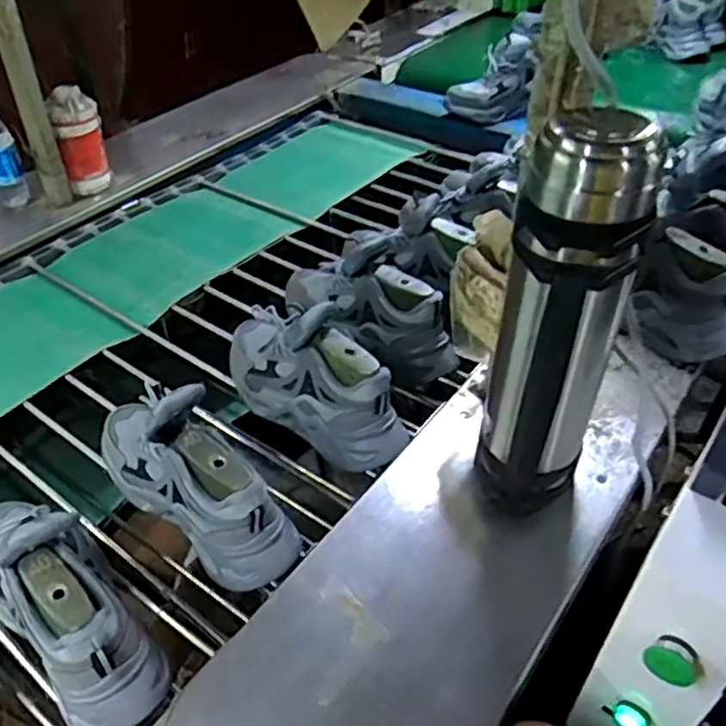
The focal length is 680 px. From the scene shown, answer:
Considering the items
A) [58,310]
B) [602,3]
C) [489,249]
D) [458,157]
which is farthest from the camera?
[458,157]

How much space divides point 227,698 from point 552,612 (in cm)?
31.8

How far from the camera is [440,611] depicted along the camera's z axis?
0.66 metres

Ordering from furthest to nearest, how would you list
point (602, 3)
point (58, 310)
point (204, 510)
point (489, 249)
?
1. point (58, 310)
2. point (489, 249)
3. point (204, 510)
4. point (602, 3)

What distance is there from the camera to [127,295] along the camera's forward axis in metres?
1.12

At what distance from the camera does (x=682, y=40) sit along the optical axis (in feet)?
6.45

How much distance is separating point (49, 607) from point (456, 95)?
4.622 feet

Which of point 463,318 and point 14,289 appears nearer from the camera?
point 463,318

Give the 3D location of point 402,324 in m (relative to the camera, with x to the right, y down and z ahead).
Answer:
(0.052, -0.051, 0.920)

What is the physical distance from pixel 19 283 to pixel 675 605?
1.06m

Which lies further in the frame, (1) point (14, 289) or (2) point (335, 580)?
(1) point (14, 289)

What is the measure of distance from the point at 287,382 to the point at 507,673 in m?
0.42

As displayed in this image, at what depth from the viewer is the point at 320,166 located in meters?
1.49

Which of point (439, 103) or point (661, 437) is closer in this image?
point (661, 437)

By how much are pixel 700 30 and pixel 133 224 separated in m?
1.67

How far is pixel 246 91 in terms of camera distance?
1717 mm

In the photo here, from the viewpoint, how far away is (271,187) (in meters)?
1.46

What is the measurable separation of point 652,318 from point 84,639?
31.25 inches

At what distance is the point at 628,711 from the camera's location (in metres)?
0.66

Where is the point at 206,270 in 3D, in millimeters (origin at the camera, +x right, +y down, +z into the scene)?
(-272, -159, 1159)

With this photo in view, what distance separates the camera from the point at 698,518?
0.58m

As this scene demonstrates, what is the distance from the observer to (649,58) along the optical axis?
6.465ft

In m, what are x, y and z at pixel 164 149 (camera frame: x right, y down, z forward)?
(-0.443, -0.476, 1.499)
